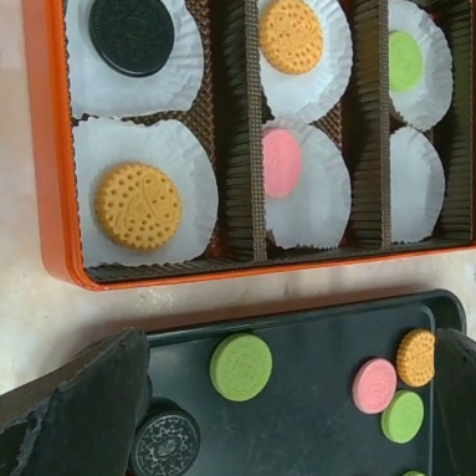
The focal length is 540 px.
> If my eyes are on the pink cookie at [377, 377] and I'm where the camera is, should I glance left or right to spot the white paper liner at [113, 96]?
left
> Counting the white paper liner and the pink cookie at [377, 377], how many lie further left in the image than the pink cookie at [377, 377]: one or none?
one
